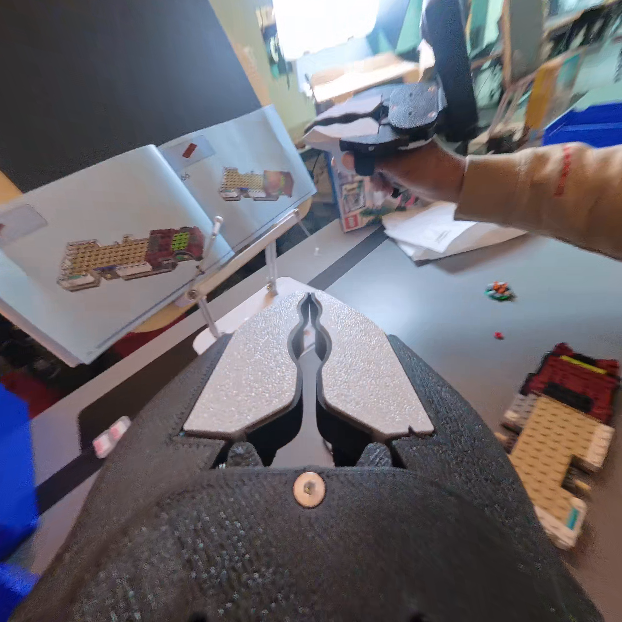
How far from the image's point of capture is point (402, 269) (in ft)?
1.572

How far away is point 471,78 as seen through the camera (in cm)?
22.5

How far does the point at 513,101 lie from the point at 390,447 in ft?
4.363

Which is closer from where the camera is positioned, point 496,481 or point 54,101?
point 496,481

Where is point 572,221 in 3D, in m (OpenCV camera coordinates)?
(0.273, -0.093, 0.272)

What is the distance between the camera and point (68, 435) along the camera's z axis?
1.279 ft

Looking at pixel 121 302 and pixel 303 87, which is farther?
pixel 303 87

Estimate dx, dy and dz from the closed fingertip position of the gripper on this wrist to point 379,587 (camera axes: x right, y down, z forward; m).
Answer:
(0.011, 0.050, -0.105)

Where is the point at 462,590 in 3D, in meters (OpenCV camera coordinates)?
(0.023, 0.041, 0.039)

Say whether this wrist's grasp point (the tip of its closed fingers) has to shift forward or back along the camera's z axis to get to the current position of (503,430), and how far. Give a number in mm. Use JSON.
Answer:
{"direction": "forward", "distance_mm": 112}

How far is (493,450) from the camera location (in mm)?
61

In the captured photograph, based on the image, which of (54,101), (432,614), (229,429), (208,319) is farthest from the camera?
(208,319)

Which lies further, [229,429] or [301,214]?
[301,214]

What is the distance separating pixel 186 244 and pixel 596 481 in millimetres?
422

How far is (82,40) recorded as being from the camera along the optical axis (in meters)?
0.230

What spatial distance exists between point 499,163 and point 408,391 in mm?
336

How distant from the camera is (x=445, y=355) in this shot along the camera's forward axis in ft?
1.081

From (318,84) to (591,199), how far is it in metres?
0.559

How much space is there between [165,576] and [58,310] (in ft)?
0.851

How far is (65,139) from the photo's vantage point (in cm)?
21.8

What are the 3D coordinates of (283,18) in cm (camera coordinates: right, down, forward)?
(-5.2, -56.1, 50.0)

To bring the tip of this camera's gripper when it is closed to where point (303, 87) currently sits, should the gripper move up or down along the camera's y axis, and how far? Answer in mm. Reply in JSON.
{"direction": "up", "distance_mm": 467}

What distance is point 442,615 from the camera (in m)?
0.037

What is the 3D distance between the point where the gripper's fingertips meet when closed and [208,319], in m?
0.279

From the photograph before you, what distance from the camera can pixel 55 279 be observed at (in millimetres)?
213

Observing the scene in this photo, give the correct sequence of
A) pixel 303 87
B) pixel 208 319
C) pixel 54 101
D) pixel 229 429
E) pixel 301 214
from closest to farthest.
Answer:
pixel 229 429, pixel 54 101, pixel 208 319, pixel 301 214, pixel 303 87

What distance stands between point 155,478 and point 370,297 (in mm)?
416
